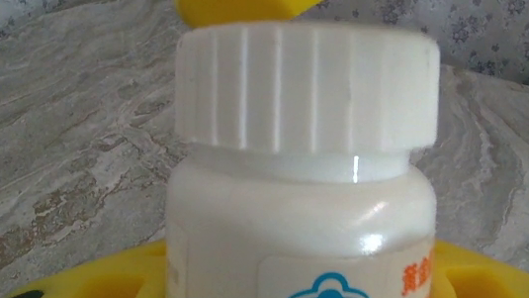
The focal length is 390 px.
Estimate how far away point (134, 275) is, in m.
0.067
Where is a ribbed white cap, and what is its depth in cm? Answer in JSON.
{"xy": [264, 87], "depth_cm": 4.5}
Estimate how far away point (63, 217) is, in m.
0.296
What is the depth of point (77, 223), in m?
0.294
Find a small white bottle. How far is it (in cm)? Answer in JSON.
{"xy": [302, 208], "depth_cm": 4.5}
